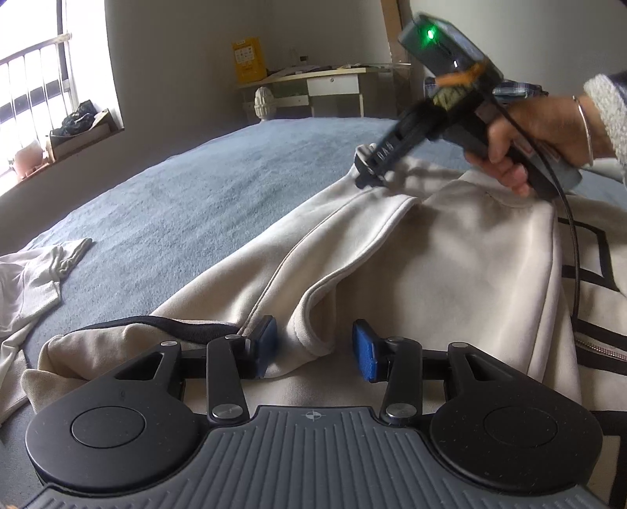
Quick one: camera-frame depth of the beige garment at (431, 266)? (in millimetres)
About 191 mm.

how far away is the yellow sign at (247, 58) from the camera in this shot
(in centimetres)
About 132.8 cm.

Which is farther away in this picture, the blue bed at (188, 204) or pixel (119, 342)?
The blue bed at (188, 204).

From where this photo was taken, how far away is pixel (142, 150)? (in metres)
About 1.182 m.

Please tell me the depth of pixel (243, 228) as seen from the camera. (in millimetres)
About 292 mm.

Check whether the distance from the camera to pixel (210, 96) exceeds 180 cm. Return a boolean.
False

